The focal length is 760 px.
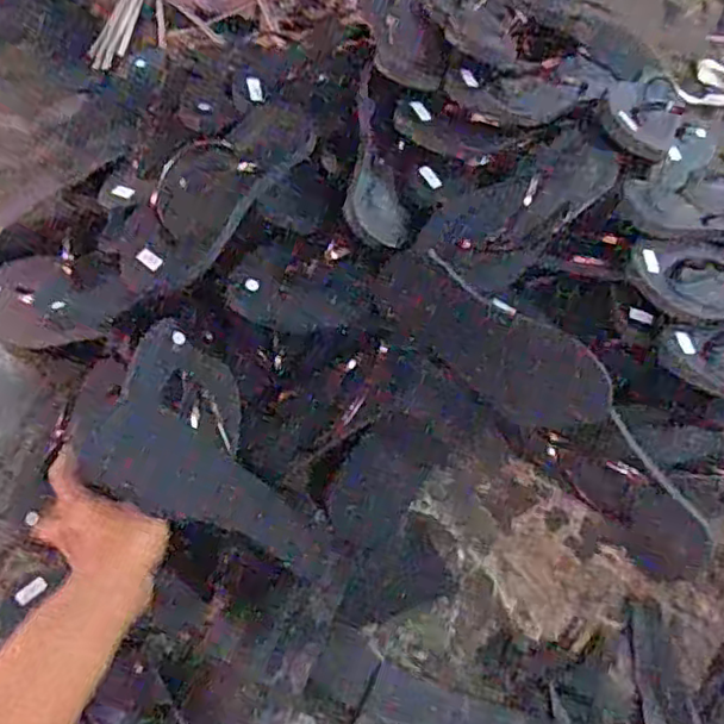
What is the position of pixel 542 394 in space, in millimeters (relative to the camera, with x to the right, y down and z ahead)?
(175, 32, 736)

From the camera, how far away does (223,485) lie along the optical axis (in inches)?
26.72

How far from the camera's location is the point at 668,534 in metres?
0.696

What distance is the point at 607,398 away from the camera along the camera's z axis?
28.77 inches

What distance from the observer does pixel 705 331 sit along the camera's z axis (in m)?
0.722

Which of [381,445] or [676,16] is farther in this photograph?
[676,16]

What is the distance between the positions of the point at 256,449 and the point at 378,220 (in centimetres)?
24.4

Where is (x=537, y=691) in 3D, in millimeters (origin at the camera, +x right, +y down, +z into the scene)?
(146, 274, 631)

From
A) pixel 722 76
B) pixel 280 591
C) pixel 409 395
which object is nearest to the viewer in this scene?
pixel 280 591

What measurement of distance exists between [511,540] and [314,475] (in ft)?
0.627

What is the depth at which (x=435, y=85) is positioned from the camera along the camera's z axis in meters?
0.745

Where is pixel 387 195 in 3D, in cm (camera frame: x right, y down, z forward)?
(2.5, -16.0, 73.1)

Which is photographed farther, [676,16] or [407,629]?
[676,16]

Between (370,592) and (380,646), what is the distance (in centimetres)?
4.5

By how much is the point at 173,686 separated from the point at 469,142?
56.0cm

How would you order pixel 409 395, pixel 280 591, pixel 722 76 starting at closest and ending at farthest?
pixel 280 591
pixel 409 395
pixel 722 76

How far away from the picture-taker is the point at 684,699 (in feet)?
2.045

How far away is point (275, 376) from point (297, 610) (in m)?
0.209

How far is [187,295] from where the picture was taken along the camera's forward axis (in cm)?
69.0

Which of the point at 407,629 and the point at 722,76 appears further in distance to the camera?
the point at 722,76

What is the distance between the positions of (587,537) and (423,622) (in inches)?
6.82

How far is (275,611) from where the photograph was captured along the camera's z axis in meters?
0.652

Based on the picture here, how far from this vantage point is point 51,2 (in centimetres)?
109.5
